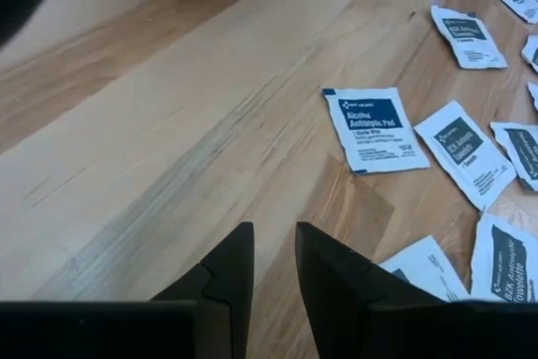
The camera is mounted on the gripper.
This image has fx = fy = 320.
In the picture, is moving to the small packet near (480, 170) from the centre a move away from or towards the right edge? towards
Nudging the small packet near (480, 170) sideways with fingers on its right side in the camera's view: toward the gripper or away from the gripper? toward the gripper
